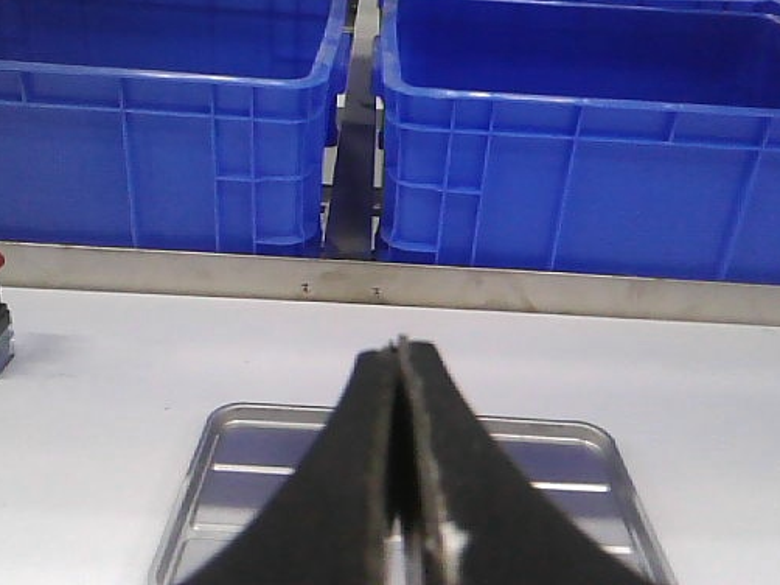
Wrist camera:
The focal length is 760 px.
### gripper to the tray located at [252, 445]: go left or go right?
left

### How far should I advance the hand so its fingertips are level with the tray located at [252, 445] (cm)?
25.4 centimeters

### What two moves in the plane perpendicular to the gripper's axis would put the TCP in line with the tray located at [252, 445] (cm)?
left by 7.7 centimeters / down by 21.0 centimeters

